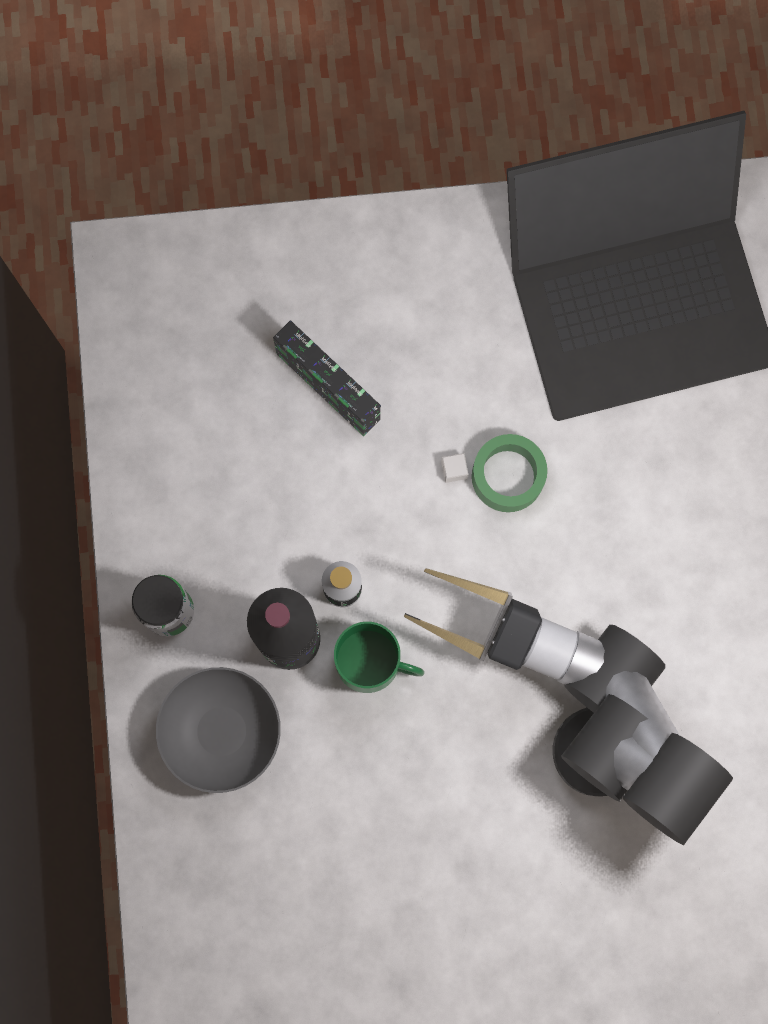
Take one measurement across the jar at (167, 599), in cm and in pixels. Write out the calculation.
Actual span: about 7.2 cm
Edge pixels: (143, 624), (181, 586)
Span in the image = sqrt((181 - 143)^2 + (624 - 586)^2) = 54 px
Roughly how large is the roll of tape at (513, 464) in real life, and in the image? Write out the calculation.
Actual span: about 11.2 cm
Edge pixels: (492, 507), (526, 438)
Span in the image = sqrt((526 - 492)^2 + (507 - 438)^2) = 77 px
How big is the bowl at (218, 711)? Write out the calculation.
Actual span: about 17.2 cm
Edge pixels: (218, 667), (218, 792)
Span in the image = 792 - 667 = 125 px
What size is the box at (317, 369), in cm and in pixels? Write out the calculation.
Actual span: about 19.1 cm
Edge pixels: (278, 332), (375, 424)
Span in the image = sqrt((375 - 278)^2 + (424 - 332)^2) = 134 px
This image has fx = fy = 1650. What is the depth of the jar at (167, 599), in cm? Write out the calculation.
Distance from the camera = focal length * actual span / span in the image = 1650 * 7.2 / 54 = 220.0 cm
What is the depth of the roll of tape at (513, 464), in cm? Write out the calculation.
Distance from the camera = focal length * actual span / span in the image = 1650 * 11.2 / 77 = 240.0 cm
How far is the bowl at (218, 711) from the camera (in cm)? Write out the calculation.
Distance from the camera = focal length * actual span / span in the image = 1650 * 17.2 / 125 = 227.0 cm
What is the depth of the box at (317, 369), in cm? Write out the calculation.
Distance from the camera = focal length * actual span / span in the image = 1650 * 19.1 / 134 = 235.2 cm
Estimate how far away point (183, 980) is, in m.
2.269
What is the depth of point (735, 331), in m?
2.423
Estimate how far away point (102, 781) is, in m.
3.008
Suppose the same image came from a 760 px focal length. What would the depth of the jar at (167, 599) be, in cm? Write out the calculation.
Distance from the camera = focal length * actual span / span in the image = 760 * 7.2 / 54 = 101.3 cm
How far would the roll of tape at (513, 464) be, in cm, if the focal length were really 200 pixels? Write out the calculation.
Distance from the camera = focal length * actual span / span in the image = 200 * 11.2 / 77 = 29.1 cm
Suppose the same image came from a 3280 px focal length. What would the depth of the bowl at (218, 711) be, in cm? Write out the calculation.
Distance from the camera = focal length * actual span / span in the image = 3280 * 17.2 / 125 = 451.3 cm
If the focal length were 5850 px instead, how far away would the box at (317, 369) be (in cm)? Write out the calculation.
Distance from the camera = focal length * actual span / span in the image = 5850 * 19.1 / 134 = 833.8 cm
